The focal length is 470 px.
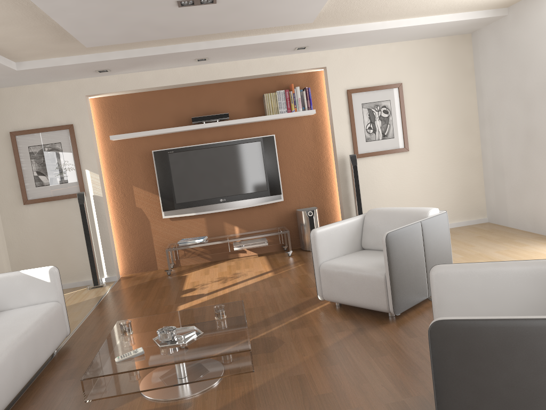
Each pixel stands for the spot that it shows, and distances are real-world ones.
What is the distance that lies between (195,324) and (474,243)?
367 centimetres

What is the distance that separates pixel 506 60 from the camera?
18.2 ft

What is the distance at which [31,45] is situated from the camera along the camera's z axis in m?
4.33

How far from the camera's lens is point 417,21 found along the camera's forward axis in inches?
208

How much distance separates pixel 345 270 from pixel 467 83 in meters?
3.89

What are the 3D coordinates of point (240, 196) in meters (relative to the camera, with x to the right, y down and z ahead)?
(-0.42, -0.11, 6.20)

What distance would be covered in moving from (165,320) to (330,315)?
1289 mm

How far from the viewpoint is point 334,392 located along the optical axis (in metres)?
2.57

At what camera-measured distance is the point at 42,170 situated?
5.74 m

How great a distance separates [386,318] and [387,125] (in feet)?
10.9

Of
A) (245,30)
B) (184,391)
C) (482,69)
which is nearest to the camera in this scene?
(184,391)

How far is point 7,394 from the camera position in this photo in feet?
9.08

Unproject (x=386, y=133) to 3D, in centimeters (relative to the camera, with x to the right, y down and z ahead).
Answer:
(149, -93, 617)

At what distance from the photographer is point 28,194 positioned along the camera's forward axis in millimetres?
5752

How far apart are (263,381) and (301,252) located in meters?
3.41

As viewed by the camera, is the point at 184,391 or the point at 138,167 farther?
the point at 138,167

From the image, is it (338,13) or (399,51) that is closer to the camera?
(338,13)

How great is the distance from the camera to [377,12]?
190 inches

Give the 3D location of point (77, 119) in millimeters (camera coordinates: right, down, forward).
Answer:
(-2373, -1033, 5741)

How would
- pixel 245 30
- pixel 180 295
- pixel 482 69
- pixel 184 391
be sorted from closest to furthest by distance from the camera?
pixel 184 391 → pixel 245 30 → pixel 180 295 → pixel 482 69

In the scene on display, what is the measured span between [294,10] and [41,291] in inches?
124

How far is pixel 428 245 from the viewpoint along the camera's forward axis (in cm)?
368

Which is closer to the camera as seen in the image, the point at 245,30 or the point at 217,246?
the point at 245,30
